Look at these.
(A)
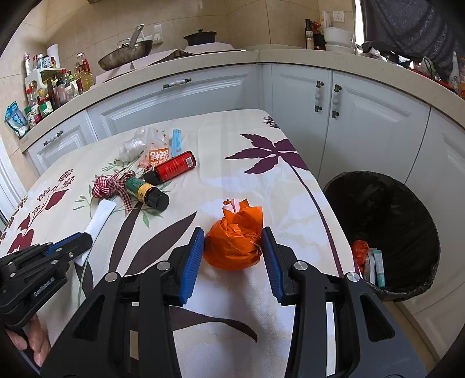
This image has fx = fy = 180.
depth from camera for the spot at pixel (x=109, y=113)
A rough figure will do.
Roughly 547 mm
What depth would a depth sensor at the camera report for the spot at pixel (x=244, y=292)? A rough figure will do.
Roughly 113 mm
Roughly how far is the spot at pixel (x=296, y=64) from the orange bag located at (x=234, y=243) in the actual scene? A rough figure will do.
Roughly 711 mm
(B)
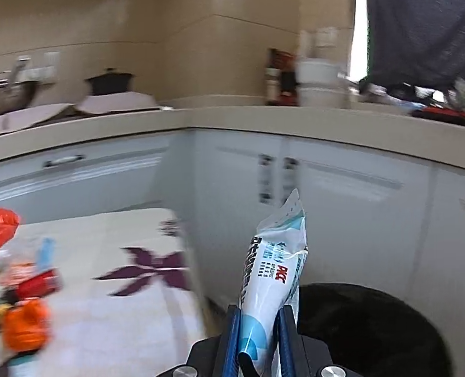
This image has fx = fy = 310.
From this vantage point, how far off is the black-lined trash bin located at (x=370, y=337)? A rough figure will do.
Roughly 382 mm
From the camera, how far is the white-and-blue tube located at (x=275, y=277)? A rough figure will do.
Roughly 137 mm
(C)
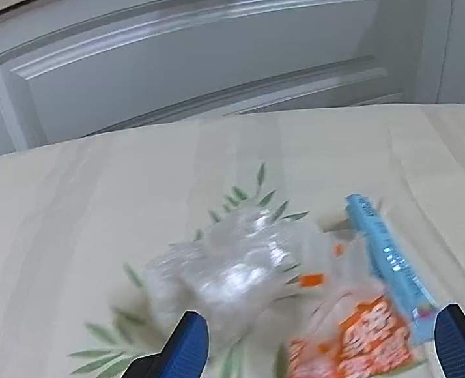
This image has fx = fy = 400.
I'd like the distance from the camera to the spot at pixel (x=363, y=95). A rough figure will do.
Roughly 745 mm
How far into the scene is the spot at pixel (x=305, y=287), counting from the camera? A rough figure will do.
Roughly 182 mm
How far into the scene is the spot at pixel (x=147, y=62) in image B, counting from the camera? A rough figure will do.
Roughly 1385 mm
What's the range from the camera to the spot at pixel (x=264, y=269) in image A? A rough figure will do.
Roughly 125 mm
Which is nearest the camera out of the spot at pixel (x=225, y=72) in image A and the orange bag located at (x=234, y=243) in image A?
The orange bag located at (x=234, y=243) in image A
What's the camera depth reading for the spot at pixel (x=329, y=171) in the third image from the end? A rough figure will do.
Roughly 637 mm
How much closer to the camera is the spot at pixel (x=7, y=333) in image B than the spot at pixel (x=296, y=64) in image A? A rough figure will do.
358 mm
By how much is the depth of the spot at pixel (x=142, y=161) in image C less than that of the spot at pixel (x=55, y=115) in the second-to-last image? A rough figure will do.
460 mm
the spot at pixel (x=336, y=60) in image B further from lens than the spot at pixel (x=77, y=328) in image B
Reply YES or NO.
YES
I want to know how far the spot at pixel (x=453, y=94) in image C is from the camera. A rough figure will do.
Roughly 685 mm
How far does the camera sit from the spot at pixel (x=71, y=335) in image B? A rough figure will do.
Roughly 221 mm
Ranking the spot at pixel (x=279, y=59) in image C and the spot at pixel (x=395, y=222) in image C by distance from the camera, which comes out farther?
The spot at pixel (x=279, y=59) in image C
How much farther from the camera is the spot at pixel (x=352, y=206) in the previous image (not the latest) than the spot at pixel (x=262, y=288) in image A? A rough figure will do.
453 mm
